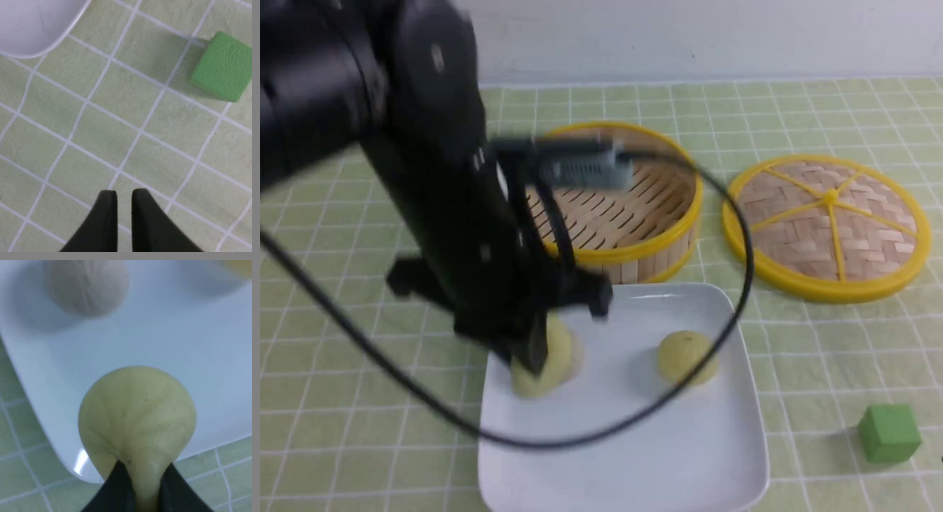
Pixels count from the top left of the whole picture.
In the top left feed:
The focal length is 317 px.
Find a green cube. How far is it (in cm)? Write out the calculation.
Position in the image: (225, 66)
Edges: (202, 53), (249, 82)
Size in the image = sqrt((249 - 202)^2 + (82 - 53)^2) = 55 px
Physical size: about 3.6 cm
Distance from the camera = focal length * physical size / size in the image = 317 * 3.6 / 55 = 20.7 cm
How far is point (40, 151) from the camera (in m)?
0.27
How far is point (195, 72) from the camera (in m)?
0.21
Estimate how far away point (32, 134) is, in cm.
26.6
